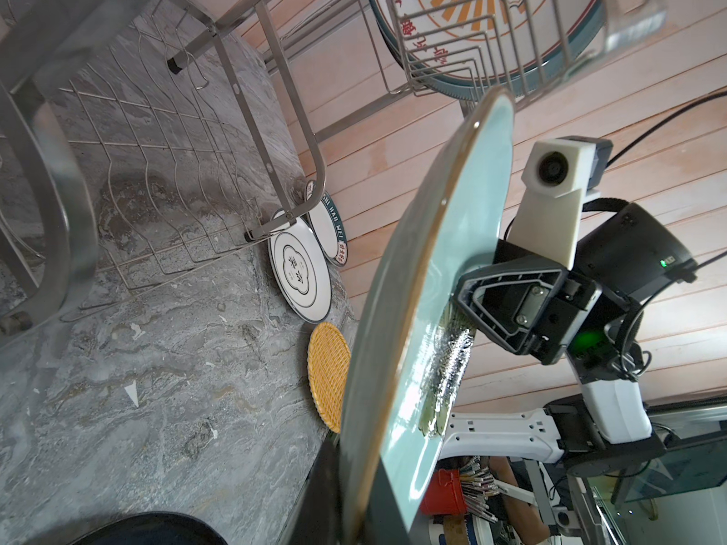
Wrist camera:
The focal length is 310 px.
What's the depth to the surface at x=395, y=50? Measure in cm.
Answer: 28.3 cm.
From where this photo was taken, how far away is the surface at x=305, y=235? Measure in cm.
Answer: 59.4 cm.
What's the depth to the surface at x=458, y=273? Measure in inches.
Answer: 7.4 in.
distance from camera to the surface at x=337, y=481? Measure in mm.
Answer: 75 mm.
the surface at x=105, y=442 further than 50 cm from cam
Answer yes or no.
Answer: No.
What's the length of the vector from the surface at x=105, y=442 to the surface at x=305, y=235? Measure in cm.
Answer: 43.0 cm.
